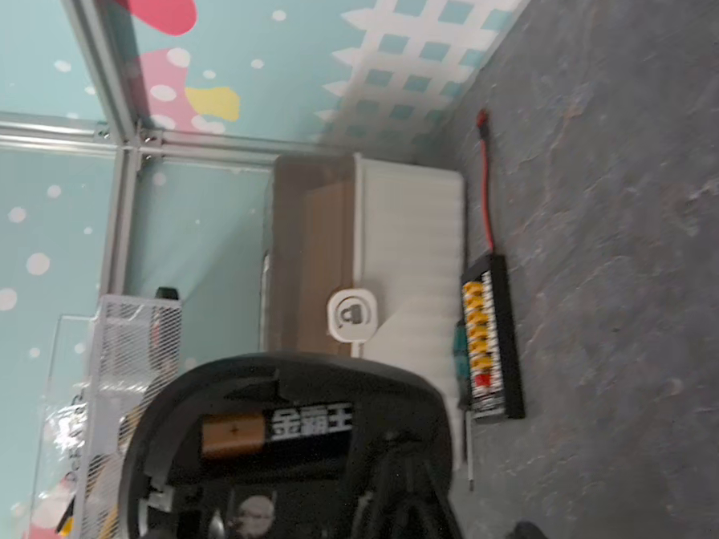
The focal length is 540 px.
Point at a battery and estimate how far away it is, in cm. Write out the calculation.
Pixel: (274, 436)
Edge pixels: (201, 439), (354, 420)
Size in the image = sqrt((354 - 201)**2 + (439 - 420)**2) = 154 px
True size ~ 4.1 cm
Distance from the camera = focal length * true size / size in the image = 540 * 4.1 / 154 = 14.4 cm
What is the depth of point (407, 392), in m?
0.155
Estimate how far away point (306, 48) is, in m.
0.630
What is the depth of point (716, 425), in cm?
28.5
